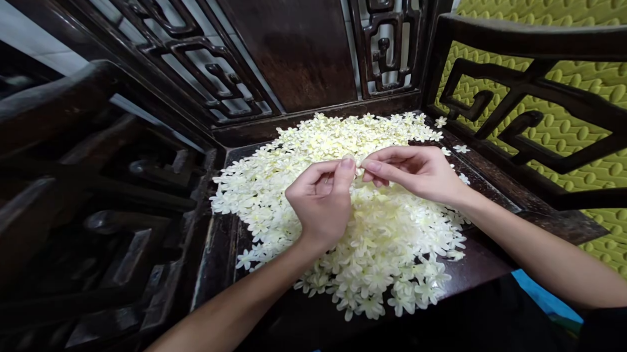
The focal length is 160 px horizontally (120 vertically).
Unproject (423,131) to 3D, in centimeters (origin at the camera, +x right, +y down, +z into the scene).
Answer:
(26.1, -14.8, 33.3)

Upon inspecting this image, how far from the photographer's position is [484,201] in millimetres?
127

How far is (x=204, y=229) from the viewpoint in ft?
1.164

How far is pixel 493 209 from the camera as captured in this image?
0.124 metres

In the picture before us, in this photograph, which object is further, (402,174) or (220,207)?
(220,207)

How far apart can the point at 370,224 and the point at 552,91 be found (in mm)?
335

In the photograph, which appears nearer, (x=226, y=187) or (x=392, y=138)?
(x=392, y=138)

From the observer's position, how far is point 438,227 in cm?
19.0

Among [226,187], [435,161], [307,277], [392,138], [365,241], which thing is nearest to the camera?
[435,161]

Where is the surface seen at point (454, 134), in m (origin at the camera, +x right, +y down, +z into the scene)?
(0.332, -0.135, 0.307)

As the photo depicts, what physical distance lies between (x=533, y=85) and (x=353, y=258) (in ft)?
1.272

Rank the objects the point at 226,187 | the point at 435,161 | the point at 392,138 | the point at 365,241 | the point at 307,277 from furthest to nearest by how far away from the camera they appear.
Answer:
1. the point at 226,187
2. the point at 392,138
3. the point at 307,277
4. the point at 365,241
5. the point at 435,161

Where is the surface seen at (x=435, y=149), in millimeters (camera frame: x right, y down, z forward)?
(121, -36, 135)

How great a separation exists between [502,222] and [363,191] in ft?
0.549

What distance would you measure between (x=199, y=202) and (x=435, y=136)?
512 millimetres

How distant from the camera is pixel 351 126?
1.174 feet

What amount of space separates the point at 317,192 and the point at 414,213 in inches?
5.48

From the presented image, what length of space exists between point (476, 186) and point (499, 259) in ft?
0.508

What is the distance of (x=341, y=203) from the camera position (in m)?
0.158

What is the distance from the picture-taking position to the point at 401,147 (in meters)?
0.151

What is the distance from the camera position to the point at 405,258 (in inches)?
7.57

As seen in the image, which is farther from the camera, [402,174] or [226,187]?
[226,187]

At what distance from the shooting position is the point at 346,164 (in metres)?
0.169
